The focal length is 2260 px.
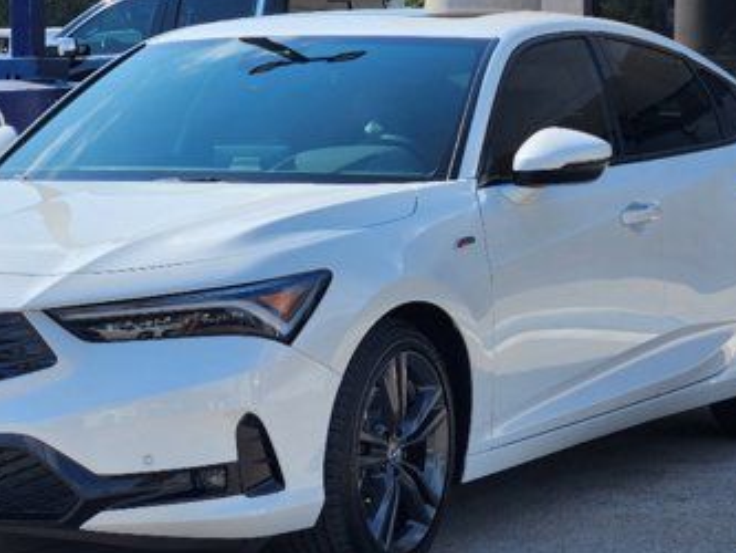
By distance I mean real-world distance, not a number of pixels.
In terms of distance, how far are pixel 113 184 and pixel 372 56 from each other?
0.99 meters

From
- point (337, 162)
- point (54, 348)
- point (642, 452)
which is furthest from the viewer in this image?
point (642, 452)

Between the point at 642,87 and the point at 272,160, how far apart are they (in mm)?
1669

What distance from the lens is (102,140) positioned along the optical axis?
7341mm

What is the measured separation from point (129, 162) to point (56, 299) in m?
1.43

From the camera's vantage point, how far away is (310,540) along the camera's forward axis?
20.0 ft

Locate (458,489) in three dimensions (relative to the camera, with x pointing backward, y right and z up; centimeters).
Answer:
(-770, 31, -73)

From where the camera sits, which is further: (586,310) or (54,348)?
(586,310)

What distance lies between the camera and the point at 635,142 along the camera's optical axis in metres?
7.78

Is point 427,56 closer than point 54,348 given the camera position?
No

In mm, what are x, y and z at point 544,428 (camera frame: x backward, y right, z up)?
(-7074, 552, -473)

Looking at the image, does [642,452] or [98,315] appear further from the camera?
[642,452]

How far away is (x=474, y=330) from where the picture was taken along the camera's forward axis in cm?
663

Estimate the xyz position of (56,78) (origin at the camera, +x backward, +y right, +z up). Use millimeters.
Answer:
(-12052, -1670, 1061)

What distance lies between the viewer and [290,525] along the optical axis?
593 centimetres

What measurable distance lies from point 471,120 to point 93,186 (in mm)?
1177

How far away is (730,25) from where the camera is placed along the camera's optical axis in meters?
17.3

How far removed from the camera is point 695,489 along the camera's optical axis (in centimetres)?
775

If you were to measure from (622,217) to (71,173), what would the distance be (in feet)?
5.91

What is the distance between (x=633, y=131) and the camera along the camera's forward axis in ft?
25.6

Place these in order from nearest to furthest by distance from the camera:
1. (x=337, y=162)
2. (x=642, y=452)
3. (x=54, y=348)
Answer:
(x=54, y=348) < (x=337, y=162) < (x=642, y=452)

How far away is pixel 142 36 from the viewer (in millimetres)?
19344

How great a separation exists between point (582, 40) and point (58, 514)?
287cm
